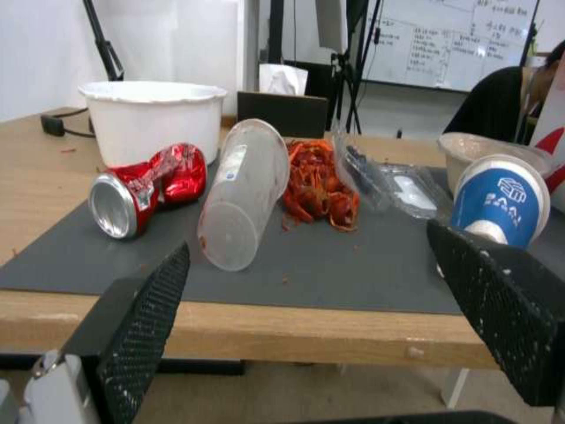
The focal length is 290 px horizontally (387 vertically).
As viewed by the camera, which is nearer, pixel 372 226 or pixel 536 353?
pixel 536 353

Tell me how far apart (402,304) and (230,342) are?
0.511 feet

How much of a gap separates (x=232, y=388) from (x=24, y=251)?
0.945 meters

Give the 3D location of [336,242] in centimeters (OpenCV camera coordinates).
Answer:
(6.5, 2.5, 33.9)

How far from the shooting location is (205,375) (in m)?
1.128

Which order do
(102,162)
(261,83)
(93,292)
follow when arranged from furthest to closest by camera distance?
(261,83) → (102,162) → (93,292)

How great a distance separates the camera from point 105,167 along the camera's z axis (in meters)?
0.472

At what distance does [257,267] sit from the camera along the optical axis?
28.9 centimetres

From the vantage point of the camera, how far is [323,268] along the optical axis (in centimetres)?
29.6

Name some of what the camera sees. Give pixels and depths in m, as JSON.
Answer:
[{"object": "can", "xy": [141, 188], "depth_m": 0.299}]

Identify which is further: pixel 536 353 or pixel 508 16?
pixel 508 16

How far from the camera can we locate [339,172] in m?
0.403

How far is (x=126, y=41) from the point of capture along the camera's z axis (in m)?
0.751

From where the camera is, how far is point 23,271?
0.254 m

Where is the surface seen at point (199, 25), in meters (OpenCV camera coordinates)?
(-0.207, -0.354, 0.710)

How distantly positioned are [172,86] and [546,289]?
623 mm

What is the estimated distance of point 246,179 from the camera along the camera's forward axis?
28.3 centimetres
